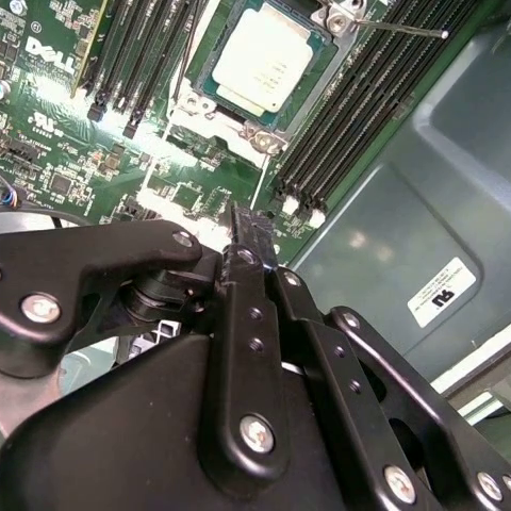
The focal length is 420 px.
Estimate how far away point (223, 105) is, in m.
0.235
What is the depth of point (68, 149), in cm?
25.2
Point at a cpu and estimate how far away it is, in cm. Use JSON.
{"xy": [265, 59], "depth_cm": 21.7}
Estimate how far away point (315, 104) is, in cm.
23.9
